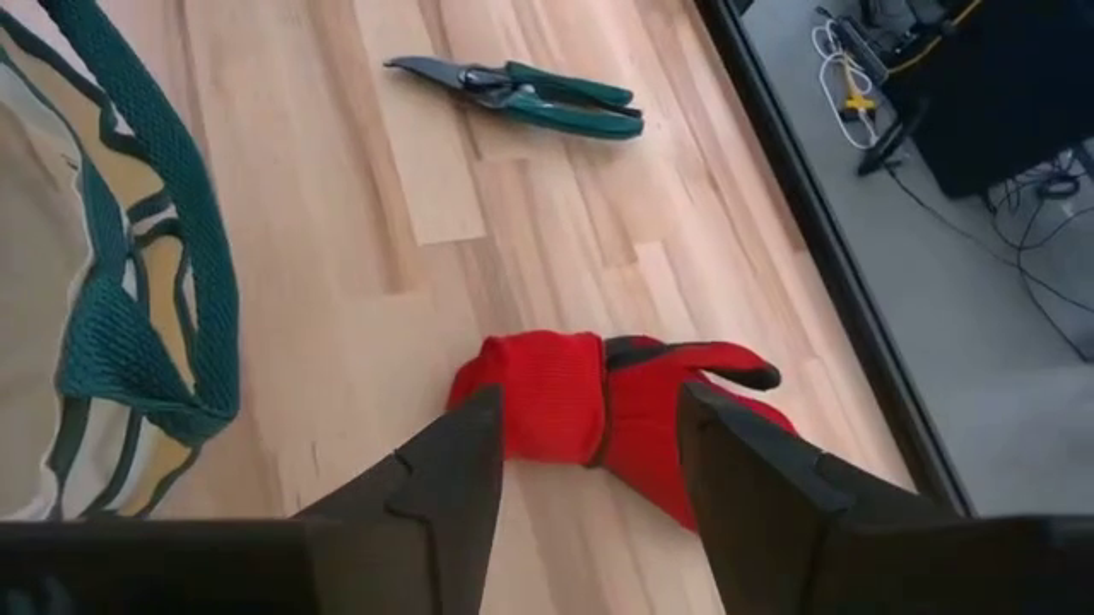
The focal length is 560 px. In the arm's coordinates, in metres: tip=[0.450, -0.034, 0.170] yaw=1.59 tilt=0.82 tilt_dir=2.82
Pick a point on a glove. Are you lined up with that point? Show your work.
Glove: at (607, 419)
Going straight down, the gripper lands at: (436, 487)
Gap right in the image ≈ 0.073 m
Gap up in the image ≈ 0.032 m
Image right, in the arm's axes = (cos(yaw), sin(yaw)) = (cos(1.59), sin(1.59)) = (-0.019, 1.000)
Image up, in the arm's axes = (-sin(yaw), cos(yaw)) = (-1.000, -0.019)
Move = gap right × image right + gap up × image up = 0.073 × (-0.019, 1.000) + 0.032 × (-1.000, -0.019) = (-0.033, 0.072) m
Target = tip + move = (0.450, -0.034) + (-0.033, 0.072) = (0.417, 0.038) m
Distance to move = √((-0.033)² + 0.072²) = 0.079 m
Lined up (within 0.02 m)? 0.079 ≥ 0.02, so no
